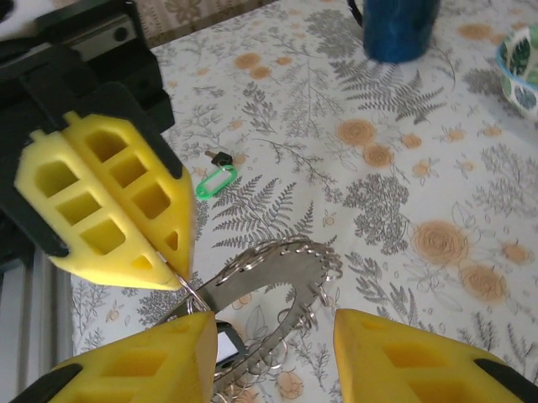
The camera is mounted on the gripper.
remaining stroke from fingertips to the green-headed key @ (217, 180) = 249 mm
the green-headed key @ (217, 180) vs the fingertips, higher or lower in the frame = higher
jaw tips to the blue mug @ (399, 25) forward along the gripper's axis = 346 mm
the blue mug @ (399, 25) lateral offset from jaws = right: 146 mm
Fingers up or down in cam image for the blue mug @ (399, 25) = up
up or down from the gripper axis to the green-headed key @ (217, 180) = down
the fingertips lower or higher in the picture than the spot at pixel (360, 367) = higher
